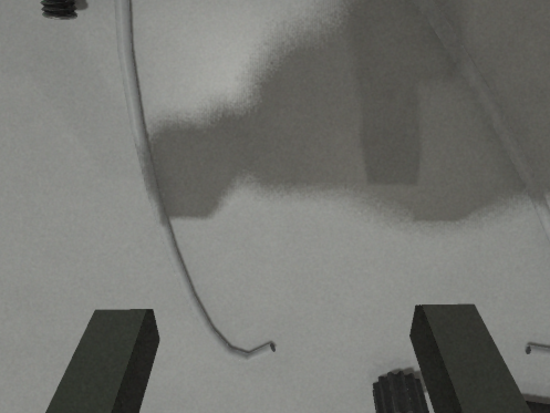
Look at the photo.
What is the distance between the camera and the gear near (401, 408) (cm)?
Approx. 16.2 centimetres
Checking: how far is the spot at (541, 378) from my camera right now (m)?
Approx. 0.172 metres
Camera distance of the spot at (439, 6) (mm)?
Approx. 105 millimetres
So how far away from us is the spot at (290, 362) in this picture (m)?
Approx. 0.174 metres
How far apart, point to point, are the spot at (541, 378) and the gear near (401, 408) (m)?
Approx. 0.059 metres
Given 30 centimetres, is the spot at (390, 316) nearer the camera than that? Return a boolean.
True
